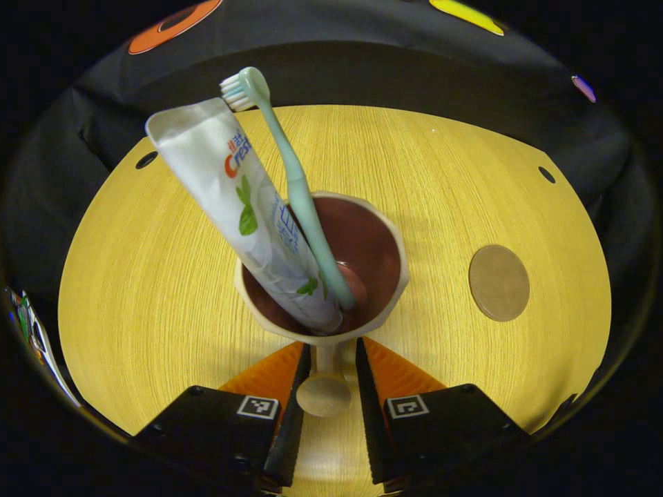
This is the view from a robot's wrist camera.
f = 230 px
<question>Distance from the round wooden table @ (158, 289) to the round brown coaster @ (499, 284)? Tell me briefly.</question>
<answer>About 0.355 m apart.</answer>
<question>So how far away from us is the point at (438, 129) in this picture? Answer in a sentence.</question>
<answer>It's about 0.295 m away.</answer>
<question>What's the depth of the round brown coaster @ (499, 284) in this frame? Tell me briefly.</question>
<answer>About 0.178 m from the camera.</answer>
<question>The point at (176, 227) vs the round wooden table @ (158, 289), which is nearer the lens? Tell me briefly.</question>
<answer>The round wooden table @ (158, 289).</answer>
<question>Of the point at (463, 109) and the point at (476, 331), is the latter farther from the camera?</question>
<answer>No.</answer>
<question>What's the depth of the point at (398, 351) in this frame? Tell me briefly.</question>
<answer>0.157 m or so.</answer>
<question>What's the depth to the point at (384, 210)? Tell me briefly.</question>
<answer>Depth: 0.215 m.</answer>
